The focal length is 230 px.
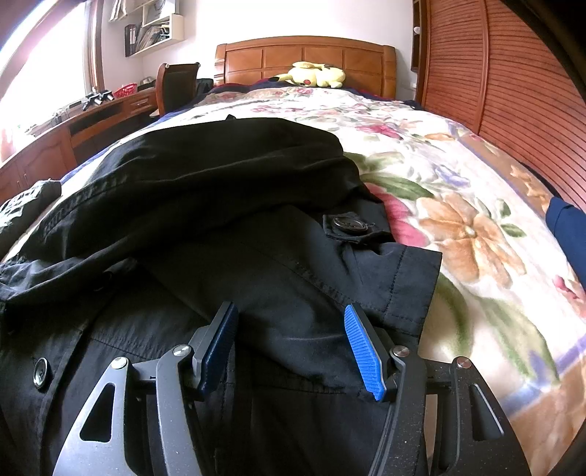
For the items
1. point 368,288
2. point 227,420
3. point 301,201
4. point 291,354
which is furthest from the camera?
point 301,201

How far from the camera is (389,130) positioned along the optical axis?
1.707 feet

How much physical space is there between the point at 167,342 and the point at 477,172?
0.56m

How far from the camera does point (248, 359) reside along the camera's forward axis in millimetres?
96

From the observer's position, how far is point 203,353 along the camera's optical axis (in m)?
0.07

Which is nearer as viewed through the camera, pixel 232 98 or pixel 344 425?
pixel 344 425

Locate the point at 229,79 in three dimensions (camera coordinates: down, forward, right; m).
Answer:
(-1.265, 1.314, -0.460)

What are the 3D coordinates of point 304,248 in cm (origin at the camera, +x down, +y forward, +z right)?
(0.0, 13.3, 0.8)

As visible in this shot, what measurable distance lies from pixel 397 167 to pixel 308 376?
332 mm

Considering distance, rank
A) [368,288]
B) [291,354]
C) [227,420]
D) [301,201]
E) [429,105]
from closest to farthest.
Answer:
1. [227,420]
2. [291,354]
3. [368,288]
4. [301,201]
5. [429,105]

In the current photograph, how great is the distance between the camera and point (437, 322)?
0.12 meters

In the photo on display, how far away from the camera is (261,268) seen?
0.12 metres

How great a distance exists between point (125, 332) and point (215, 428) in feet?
0.24

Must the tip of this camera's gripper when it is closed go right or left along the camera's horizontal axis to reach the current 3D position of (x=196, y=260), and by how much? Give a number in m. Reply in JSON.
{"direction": "left", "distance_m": 0.056}

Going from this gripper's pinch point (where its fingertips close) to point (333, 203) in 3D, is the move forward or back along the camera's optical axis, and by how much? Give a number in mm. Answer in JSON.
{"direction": "forward", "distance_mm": 45}

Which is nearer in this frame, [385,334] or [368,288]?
[385,334]

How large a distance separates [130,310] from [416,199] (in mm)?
292

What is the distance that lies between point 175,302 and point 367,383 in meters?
0.11

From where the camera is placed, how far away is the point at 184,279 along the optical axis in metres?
0.12

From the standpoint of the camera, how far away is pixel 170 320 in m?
0.11

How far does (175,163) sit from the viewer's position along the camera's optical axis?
0.12 m

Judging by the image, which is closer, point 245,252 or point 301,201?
point 245,252

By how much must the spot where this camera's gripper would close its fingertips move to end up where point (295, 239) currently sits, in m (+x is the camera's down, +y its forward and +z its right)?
(-0.042, 0.007, 0.002)

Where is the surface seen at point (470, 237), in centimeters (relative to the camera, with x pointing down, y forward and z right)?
(-1.2, 18.7, 19.1)

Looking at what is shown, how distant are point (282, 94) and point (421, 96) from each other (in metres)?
0.87

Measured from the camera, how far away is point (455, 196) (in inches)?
9.94

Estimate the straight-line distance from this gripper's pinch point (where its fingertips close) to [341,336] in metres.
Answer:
0.04
